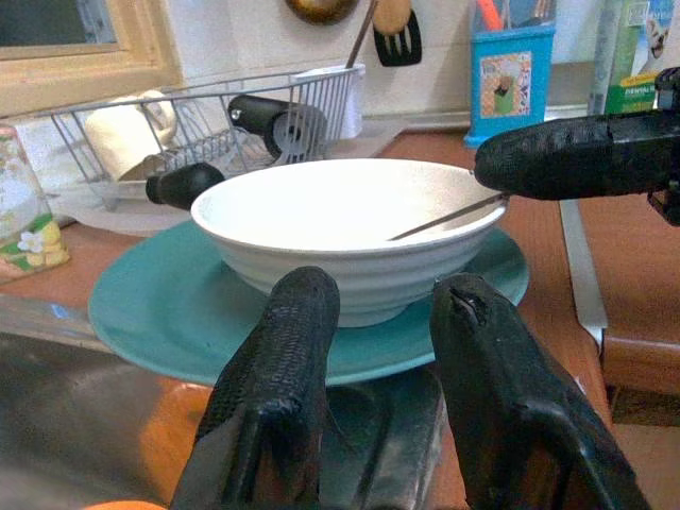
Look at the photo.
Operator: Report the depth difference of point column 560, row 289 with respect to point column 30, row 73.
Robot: -9.3 inches
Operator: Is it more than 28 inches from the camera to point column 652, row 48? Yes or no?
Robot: No
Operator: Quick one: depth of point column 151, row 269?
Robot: 9.9 inches
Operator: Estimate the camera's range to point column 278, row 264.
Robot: 6.5 inches
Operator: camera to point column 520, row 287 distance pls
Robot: 7.7 inches
